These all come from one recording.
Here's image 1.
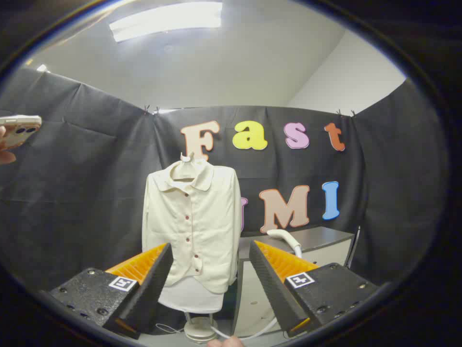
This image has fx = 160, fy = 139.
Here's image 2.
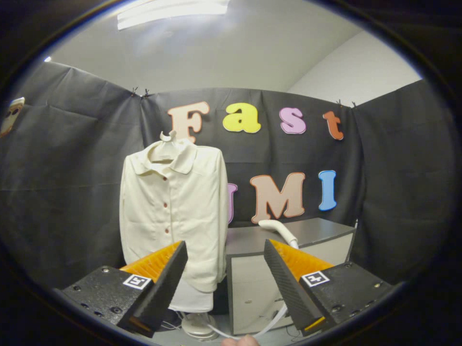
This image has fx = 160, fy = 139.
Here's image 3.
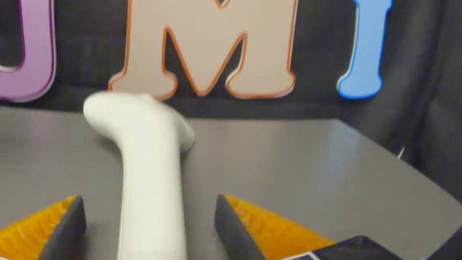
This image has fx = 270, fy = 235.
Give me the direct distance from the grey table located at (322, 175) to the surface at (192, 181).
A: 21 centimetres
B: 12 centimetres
B: 12 centimetres
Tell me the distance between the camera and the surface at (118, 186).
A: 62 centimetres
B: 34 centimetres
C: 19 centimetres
C: 19 centimetres
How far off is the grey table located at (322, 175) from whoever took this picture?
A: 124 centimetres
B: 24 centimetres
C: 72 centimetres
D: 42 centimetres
B: 24 centimetres
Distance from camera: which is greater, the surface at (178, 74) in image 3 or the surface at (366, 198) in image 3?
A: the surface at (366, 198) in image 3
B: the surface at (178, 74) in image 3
B: the surface at (178, 74) in image 3
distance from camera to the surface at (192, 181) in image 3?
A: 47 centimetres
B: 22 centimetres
B: 22 centimetres
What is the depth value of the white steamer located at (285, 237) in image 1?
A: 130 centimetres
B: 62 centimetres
B: 62 centimetres
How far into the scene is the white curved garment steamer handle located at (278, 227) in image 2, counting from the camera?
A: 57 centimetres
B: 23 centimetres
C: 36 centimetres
A: 57 centimetres
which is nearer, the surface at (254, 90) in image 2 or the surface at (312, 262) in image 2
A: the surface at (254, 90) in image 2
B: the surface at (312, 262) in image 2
B: the surface at (312, 262) in image 2
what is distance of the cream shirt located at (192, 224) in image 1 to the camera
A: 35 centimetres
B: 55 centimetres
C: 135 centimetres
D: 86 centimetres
B: 55 centimetres
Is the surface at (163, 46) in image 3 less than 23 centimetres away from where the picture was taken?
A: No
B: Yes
A: No
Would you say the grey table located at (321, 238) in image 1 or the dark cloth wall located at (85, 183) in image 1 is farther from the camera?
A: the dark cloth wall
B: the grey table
B: the grey table
